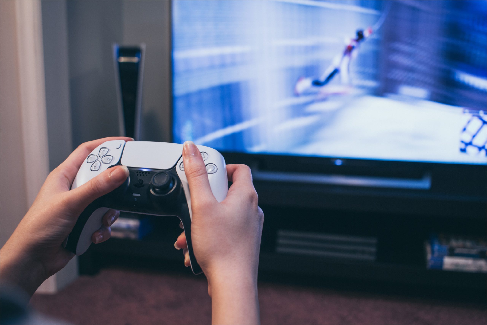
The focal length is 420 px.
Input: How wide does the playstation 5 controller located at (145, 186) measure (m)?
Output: Approx. 0.154 m.
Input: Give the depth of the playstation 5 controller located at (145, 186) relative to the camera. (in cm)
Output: Approx. 41.6 cm.
